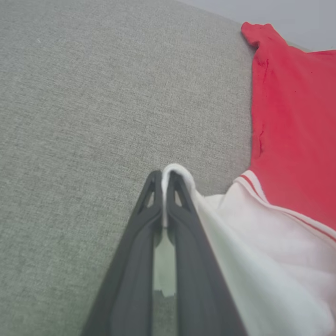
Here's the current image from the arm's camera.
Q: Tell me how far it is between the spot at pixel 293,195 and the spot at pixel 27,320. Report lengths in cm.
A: 18.2 cm
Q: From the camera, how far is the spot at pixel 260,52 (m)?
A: 0.265 m
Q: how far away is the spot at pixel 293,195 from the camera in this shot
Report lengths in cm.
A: 17.0 cm
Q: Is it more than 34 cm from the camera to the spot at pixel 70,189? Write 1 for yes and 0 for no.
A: 0
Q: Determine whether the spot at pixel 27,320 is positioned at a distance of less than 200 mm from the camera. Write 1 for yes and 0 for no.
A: 1
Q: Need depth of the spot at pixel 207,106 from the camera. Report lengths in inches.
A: 7.8 in
